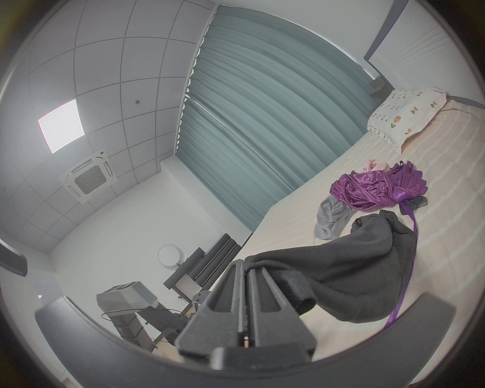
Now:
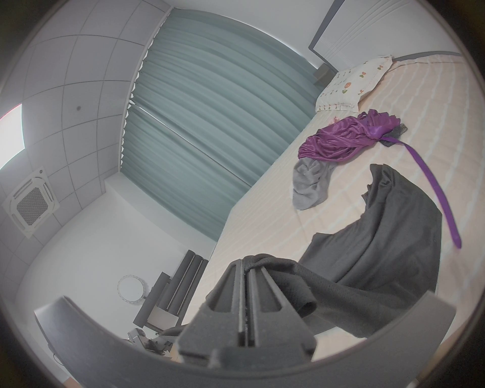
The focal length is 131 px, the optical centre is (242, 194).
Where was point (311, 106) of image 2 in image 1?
[365, 120]
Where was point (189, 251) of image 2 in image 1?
[225, 234]
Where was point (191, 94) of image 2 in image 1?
[244, 94]
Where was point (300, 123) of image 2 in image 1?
[352, 136]
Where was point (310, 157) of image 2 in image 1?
[337, 198]
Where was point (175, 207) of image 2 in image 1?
[221, 193]
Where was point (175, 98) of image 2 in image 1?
[229, 97]
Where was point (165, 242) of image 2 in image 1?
[206, 222]
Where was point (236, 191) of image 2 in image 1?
[279, 190]
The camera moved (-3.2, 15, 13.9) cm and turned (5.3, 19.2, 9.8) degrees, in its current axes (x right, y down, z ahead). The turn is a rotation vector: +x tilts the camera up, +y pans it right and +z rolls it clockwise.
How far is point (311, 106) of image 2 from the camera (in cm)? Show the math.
Same point in image 1: (365, 120)
Lens distortion: too large to triangulate
Estimated depth ~ 124.2 cm
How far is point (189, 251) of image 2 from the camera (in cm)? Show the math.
Same point in image 1: (225, 234)
Lens distortion: too large to triangulate
Estimated depth ~ 235.7 cm
